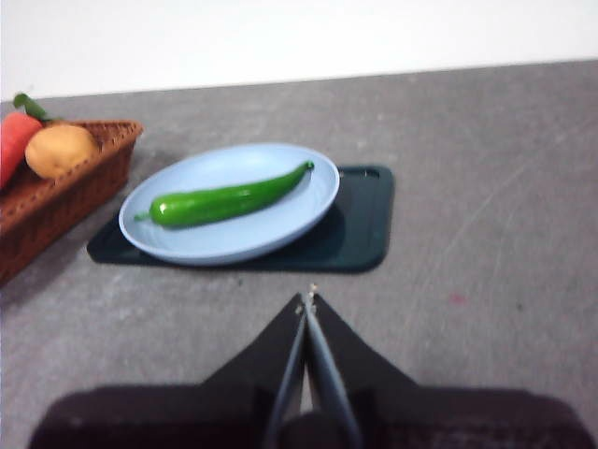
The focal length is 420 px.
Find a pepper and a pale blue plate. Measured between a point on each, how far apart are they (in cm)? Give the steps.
Pepper: pixel (193, 208), depth ≈ 37.1 cm
Pale blue plate: pixel (244, 238), depth ≈ 36.5 cm
Difference in the image plane ≈ 5.2 cm
Depth difference = 37.1 - 36.5 = 0.6 cm
Straight-line distance = √(difference in the image plane² + depth difference²) = √(5.2² + 0.6²) = 5.2 cm
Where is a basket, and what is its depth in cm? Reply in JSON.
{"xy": [40, 210], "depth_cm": 36.6}
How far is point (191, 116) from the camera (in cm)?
66.1
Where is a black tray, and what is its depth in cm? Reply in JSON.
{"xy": [348, 242], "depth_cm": 34.6}
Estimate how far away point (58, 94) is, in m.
0.860
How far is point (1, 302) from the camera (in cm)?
34.7
